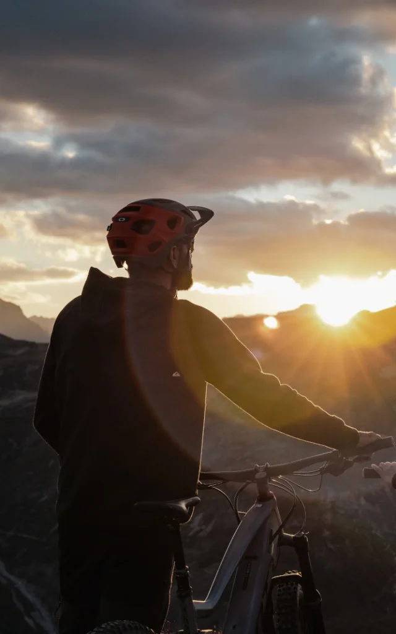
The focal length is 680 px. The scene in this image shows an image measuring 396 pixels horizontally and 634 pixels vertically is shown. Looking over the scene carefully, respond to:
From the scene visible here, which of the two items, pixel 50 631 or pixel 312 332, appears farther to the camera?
pixel 312 332

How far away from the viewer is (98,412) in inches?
148

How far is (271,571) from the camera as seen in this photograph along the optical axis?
495cm

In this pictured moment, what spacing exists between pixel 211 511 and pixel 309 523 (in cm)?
175

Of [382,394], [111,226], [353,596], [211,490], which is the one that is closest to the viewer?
[111,226]

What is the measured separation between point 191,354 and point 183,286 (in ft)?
2.69

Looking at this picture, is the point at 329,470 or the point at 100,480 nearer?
the point at 100,480

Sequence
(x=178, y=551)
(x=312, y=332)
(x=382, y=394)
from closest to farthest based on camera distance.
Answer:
(x=178, y=551) → (x=382, y=394) → (x=312, y=332)

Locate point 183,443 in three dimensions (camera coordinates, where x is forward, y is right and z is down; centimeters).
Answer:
(382, -8, 71)

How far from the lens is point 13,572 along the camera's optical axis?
11758mm

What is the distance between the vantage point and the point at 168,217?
466 centimetres

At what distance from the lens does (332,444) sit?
4.39 metres

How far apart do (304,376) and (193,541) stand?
22.2 ft

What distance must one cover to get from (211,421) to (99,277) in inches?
433

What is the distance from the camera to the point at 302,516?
10961 millimetres

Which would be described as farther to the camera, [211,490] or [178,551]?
[211,490]

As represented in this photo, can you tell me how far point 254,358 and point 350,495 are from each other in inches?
325

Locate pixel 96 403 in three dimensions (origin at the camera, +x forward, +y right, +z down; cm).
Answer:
(377, -56, 48)

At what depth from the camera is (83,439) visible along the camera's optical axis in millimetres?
3789

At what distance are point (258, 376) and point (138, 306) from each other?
849 millimetres

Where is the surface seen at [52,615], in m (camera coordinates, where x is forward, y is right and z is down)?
(11.03, -2.36, 4.83)

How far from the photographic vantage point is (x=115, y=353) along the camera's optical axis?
3799mm

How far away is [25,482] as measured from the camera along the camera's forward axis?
1369 cm
